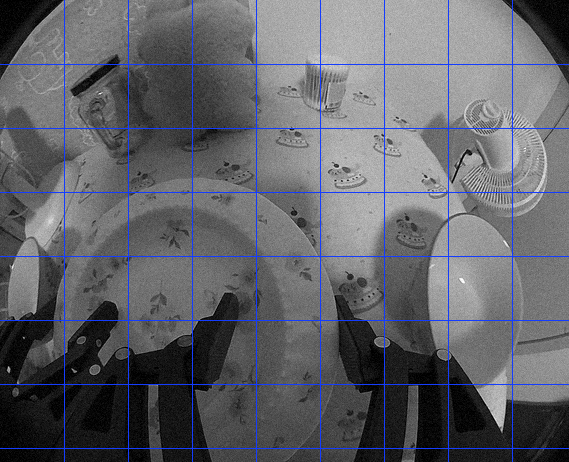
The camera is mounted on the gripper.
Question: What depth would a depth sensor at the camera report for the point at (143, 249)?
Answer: About 5.5 in from the camera.

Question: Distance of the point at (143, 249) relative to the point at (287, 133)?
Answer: Roughly 7.7 in.

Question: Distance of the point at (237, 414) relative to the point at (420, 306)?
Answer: The distance is about 4.8 in.

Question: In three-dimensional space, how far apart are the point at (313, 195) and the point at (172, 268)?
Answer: Roughly 5.4 in.

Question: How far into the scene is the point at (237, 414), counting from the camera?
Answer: The point at (237, 414) sits about 3.6 in away.

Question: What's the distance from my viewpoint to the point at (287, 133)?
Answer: The camera is 9.2 in from the point at (287, 133).

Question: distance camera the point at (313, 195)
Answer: 7.9 in, roughly.

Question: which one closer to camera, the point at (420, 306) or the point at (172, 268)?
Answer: The point at (420, 306), it seems.

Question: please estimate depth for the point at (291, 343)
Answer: Depth: 3.7 in.

